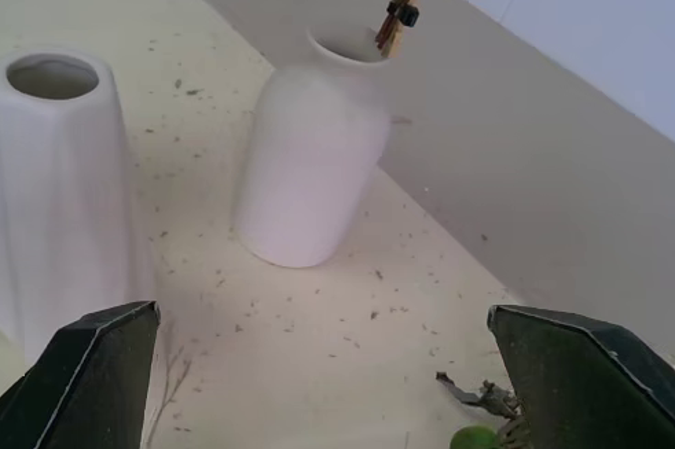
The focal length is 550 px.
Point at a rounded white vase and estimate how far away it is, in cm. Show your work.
Location: (321, 129)
Edge pixels: (252, 132), (379, 158)
Apparent size = sqrt((379 - 252)^2 + (158 - 132)^2) = 130 px
Real size: about 7.1 cm
Distance from the camera = focal length * real size / apparent size = 550 * 7.1 / 130 = 30.0 cm
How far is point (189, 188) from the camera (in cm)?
37.4
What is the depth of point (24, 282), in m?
0.23
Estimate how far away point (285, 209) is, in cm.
31.6
